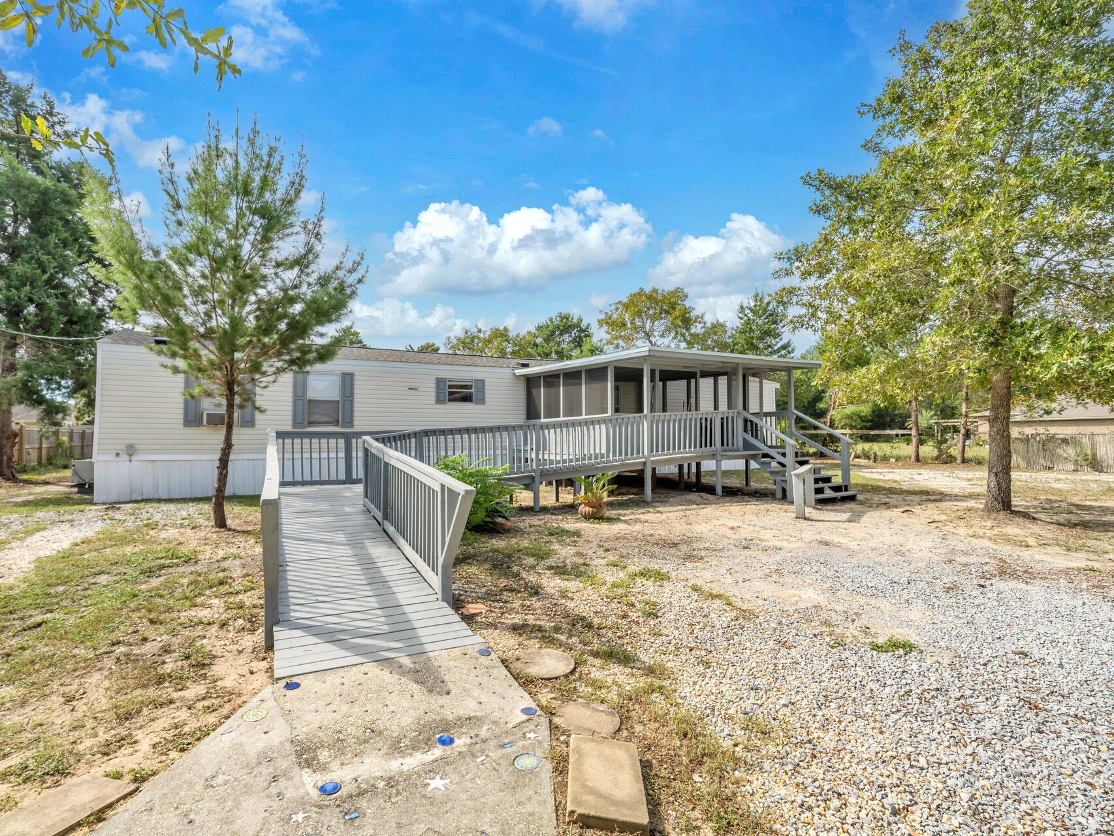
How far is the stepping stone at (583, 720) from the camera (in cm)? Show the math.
Edges: (556, 711), (620, 725)
Real size ≈ 33.8 cm
Size in the image = √((620 - 556)² + (725 - 711)²) = 66 px
Focal length ≈ 520 px
Distance = focal length × real size / size in the image = 520 × 33.8 / 66 = 266.3 cm
